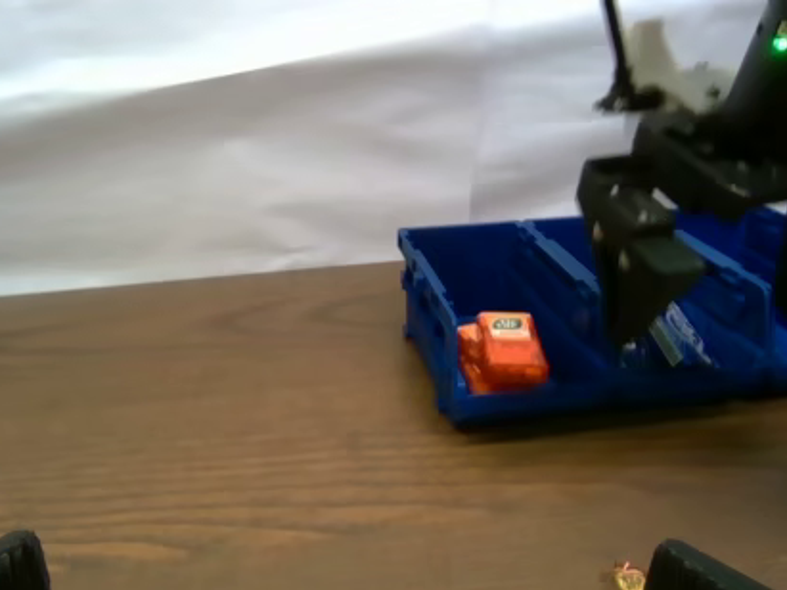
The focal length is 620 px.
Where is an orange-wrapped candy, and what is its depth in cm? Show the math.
Location: (504, 353)
Endpoints: (482, 352), (541, 347)
Span in the image = √((541 − 482)² + (352 − 347)²) = 59 px
Physical span ≈ 3.7 cm
Distance = focal length × physical span / span in the image = 620 × 3.7 / 59 = 38.9 cm
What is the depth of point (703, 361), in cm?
39.1
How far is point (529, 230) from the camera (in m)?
0.456
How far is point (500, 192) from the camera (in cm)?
60.0
